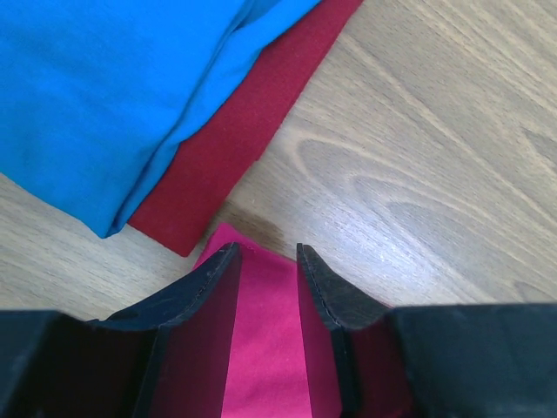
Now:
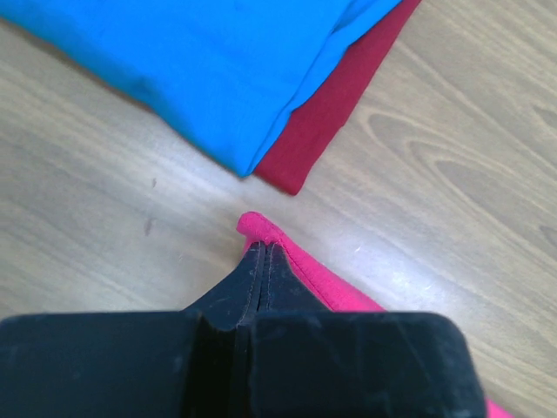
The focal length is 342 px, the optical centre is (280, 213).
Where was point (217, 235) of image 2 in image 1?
[88, 300]
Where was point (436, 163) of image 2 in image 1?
[388, 205]
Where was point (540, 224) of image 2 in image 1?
[516, 279]
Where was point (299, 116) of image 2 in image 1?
[191, 149]
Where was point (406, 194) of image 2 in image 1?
[345, 246]
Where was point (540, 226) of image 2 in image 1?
[515, 283]
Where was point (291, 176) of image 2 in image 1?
[180, 233]
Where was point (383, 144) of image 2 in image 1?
[317, 181]
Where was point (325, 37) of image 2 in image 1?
[218, 39]
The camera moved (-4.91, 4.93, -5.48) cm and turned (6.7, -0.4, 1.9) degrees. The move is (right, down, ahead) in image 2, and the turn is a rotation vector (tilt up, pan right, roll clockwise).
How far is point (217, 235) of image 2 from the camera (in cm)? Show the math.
Same point in image 1: (88, 300)
Lens distortion: small
Without the rotation = (88, 300) rotated by (-6.7, 0.4, -1.9) degrees = (88, 350)
Parallax in x = 88 - 217 = -129 px
Pixels from centre = 88 - 280 = -192 px
Depth = (focal length × move right - pixels from centre × move ahead) / parallax = (342 × (-4.91) - (-192) × (-5.48)) / (-129) = (-1679.22 - 1052.16) / (-129) = -2731.38 / (-129) = 21.2 cm
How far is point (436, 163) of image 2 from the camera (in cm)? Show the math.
Same point in image 1: (388, 205)
Lens distortion: small
Without the rotation = (388, 205) rotated by (-6.7, 0.4, -1.9) degrees = (391, 241)
Parallax in y = 241 - 163 = 78 px
Pixels from centre = 241 - 213 = 28 px
Depth = (focal length × move down - pixels from centre × move ahead) / parallax = (342 × 4.93 - 28 × (-5.48)) / 78 = (1686.06 - (-153.44)) / 78 = 1839.5 / 78 = 23.6 cm
